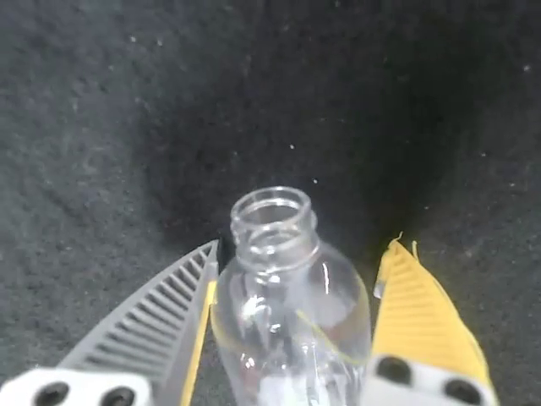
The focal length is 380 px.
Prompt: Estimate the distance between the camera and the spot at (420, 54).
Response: Along the camera's viewing axis, the spot at (420, 54) is 9.5 centimetres out.

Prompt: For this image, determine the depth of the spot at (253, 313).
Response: The depth at the spot at (253, 313) is 10.6 centimetres.

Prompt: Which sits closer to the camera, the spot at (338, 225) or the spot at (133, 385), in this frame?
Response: The nearer to the camera, of the spot at (338, 225) and the spot at (133, 385), is the spot at (133, 385).

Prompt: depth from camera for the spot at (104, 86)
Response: In this image, the depth of the spot at (104, 86) is roughly 9.2 centimetres.

